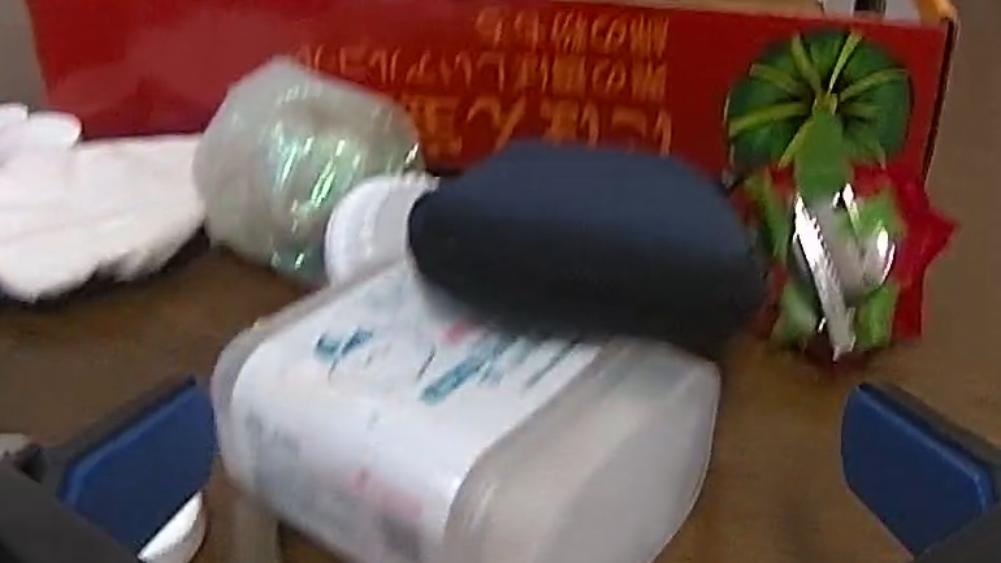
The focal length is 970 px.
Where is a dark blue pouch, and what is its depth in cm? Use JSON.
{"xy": [589, 242], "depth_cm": 17.7}
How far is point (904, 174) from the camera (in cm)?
24.5
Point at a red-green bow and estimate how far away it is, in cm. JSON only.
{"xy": [849, 248], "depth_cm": 23.5}
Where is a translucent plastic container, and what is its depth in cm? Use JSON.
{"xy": [466, 450], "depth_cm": 15.7}
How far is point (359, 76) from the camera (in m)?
0.312
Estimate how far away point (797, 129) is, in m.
0.290
